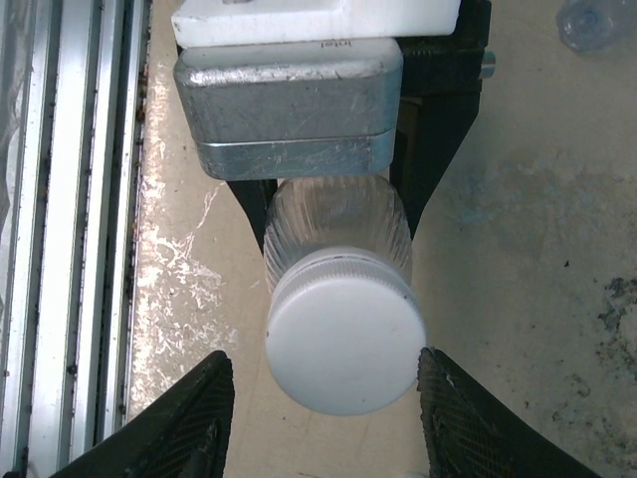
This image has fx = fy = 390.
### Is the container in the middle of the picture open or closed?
It is closed, with its lid on.

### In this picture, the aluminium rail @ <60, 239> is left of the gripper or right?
With respect to the fingers, the aluminium rail @ <60, 239> is located on the left.

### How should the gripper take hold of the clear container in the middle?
Close the two black fingers gently on opposite sides of it, so that it isn't crushed.

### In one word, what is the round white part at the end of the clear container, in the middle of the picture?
Lid

